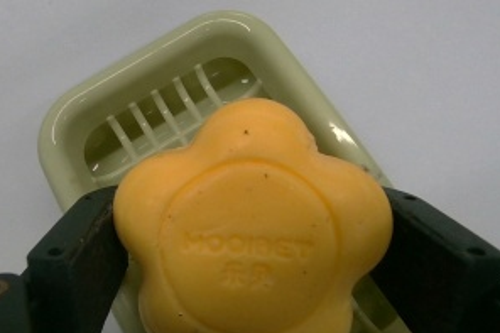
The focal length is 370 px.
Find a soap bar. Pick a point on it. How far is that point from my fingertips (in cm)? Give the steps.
Where the fingertips would meet: at (237, 213), depth: about 11.4 cm
Soap bar: at (252, 240), depth: about 6.7 cm
Forward = object depth - fingertip depth = 6.7 - 11.4 = -4.7 cm
Right of the fingertips: about -0.1 cm
Down from the fingertips: about 0.2 cm
Total distance = sqrt(forward^2 + right^2 + down^2) = sqrt((-4.7)^2 + (-0.1)^2 + 0.2^2) = 4.7 cm
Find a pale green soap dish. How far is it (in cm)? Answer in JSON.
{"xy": [102, 114], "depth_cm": 12.3}
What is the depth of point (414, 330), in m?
0.09
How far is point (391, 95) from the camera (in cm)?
14.2
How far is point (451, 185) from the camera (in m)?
0.13
